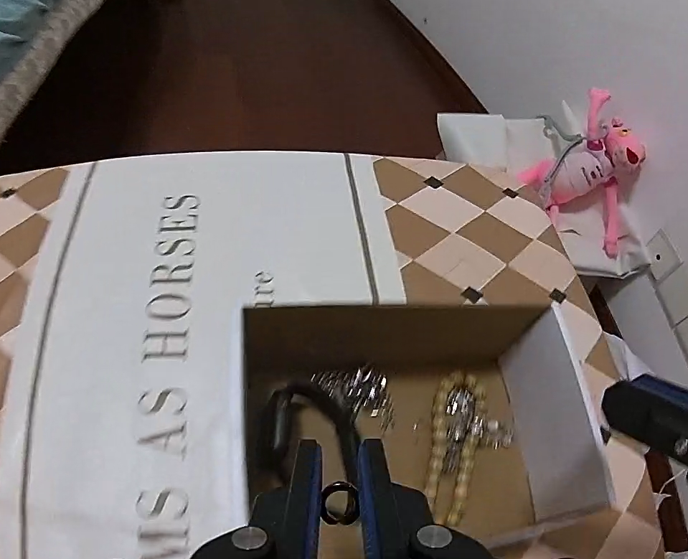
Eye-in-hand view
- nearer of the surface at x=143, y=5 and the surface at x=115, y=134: The surface at x=115, y=134
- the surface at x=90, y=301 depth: 0.261 meters
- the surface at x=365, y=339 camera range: 0.235 meters
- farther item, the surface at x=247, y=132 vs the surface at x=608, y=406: The surface at x=247, y=132
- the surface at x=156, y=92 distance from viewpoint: 1.183 meters
